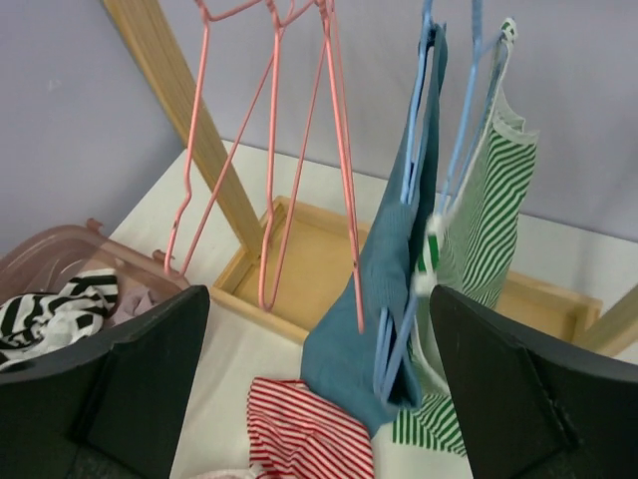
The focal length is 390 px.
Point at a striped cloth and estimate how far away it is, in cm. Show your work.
Pixel: (302, 436)
Edge pixels: (248, 428), (364, 428)
Span in pixels = 364 - 248 = 116 px
Actual span: about 16.9 cm
Distance = focal length * actual span / span in pixels = 390 * 16.9 / 116 = 56.8 cm
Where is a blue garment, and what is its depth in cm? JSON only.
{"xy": [337, 359], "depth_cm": 57.8}
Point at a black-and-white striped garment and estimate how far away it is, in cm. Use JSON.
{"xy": [41, 323], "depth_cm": 64.2}
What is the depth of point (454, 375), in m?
0.124
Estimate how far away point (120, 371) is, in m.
0.085
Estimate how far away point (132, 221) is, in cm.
86.5
